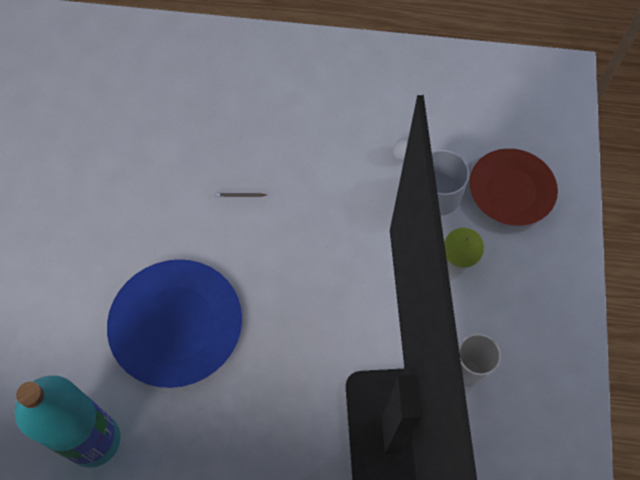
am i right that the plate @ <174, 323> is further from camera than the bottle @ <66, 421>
Yes.
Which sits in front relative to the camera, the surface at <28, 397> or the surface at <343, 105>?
The surface at <28, 397>.
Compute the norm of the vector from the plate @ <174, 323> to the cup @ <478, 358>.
0.52 m.
